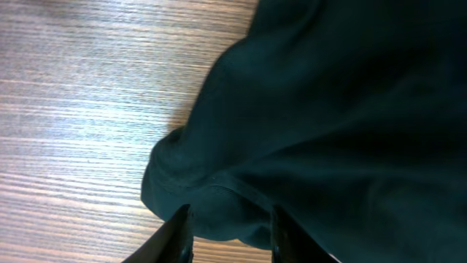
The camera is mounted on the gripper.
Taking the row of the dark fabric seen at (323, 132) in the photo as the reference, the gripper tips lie below it.
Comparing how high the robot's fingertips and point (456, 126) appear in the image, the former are lower.
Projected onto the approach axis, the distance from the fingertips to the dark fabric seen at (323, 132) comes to 4.4 centimeters.
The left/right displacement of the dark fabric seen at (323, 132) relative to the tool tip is 4.9 centimeters to the right.
